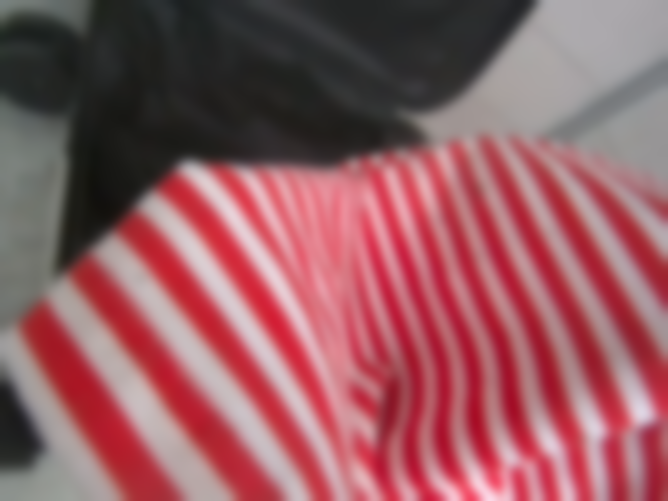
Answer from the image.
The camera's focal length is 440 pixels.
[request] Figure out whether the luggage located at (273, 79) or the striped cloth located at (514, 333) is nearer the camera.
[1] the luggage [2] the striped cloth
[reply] 2
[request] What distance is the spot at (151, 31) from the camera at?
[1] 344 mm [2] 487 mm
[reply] 1
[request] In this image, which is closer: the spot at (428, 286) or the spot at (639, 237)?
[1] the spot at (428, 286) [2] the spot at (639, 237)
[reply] 2
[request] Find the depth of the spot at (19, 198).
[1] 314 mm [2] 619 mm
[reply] 1
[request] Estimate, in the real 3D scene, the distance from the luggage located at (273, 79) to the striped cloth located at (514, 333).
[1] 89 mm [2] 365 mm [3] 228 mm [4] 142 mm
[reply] 2
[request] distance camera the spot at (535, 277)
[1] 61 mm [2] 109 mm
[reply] 2
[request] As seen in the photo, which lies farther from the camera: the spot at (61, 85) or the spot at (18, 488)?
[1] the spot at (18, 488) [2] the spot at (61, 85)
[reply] 2
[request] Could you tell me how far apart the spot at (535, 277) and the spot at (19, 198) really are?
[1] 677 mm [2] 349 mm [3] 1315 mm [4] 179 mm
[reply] 2
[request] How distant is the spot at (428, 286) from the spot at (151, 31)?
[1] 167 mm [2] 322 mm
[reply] 2
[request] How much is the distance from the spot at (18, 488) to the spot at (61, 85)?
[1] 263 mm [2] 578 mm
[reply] 1
